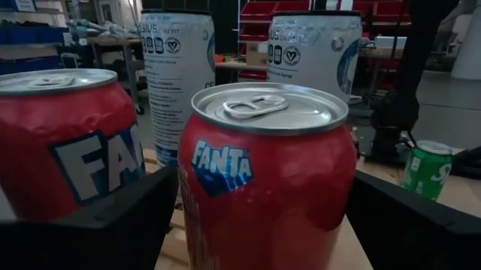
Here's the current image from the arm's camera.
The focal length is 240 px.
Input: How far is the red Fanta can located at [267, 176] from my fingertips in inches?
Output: 1.7
